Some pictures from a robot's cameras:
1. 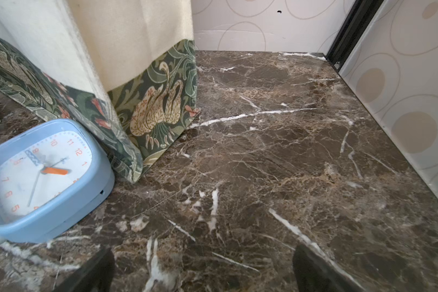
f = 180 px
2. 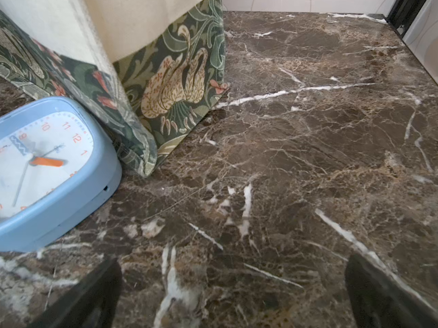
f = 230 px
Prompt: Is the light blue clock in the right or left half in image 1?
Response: left

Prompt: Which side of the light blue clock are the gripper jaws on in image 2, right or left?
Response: right

